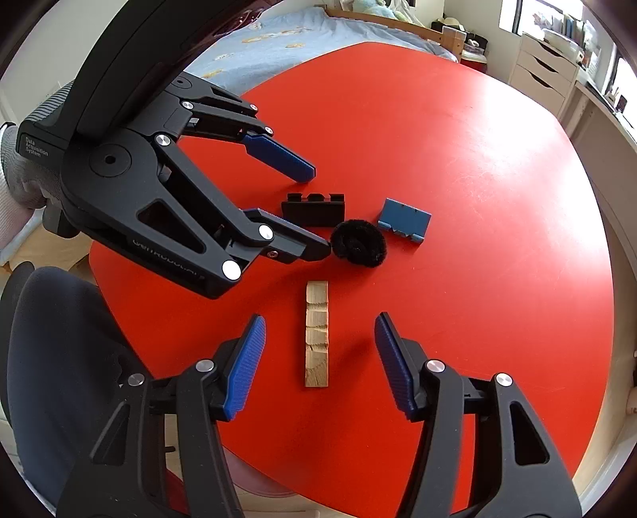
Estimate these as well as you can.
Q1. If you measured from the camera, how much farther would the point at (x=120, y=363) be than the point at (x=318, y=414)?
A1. 102 millimetres

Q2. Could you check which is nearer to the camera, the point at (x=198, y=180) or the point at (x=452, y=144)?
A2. the point at (x=198, y=180)

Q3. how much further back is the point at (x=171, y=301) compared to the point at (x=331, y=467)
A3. 49 millimetres

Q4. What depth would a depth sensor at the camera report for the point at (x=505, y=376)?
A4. 60 millimetres

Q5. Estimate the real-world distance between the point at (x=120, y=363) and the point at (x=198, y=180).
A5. 287 millimetres

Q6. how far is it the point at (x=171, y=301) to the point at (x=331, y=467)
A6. 141 millimetres

